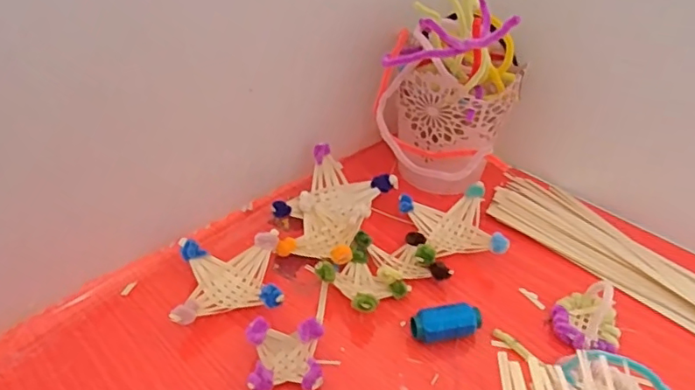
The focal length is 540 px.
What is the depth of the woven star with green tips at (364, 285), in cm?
46.0
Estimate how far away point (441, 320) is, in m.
0.418
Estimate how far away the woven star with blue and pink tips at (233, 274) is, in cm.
45.0
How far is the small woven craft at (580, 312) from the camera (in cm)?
44.0
